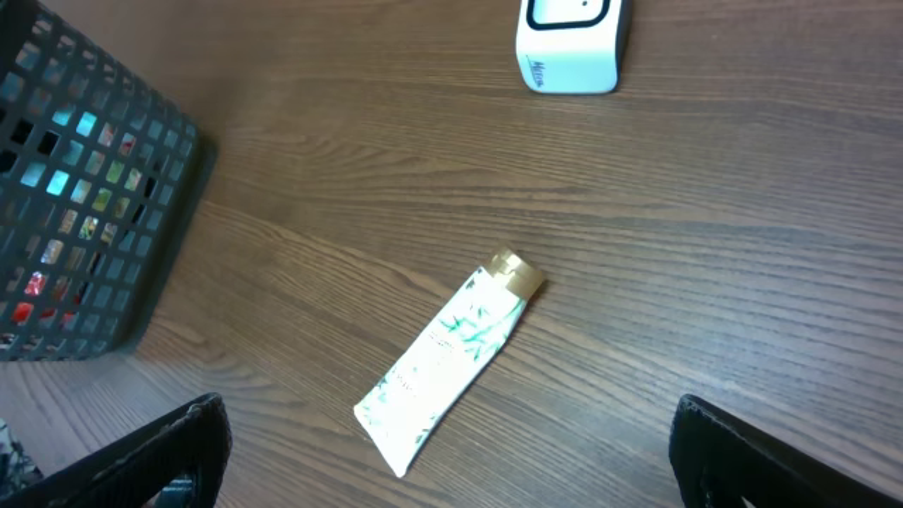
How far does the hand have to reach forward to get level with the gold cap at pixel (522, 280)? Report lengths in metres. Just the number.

0.254

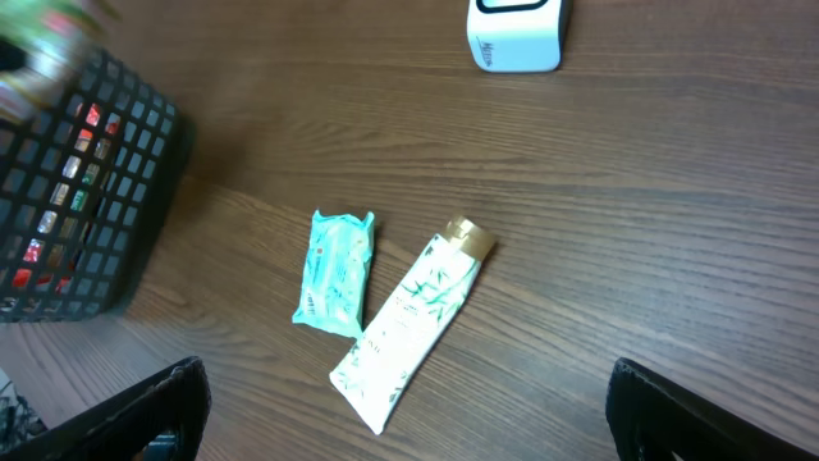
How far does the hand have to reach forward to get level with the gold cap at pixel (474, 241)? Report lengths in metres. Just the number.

0.256

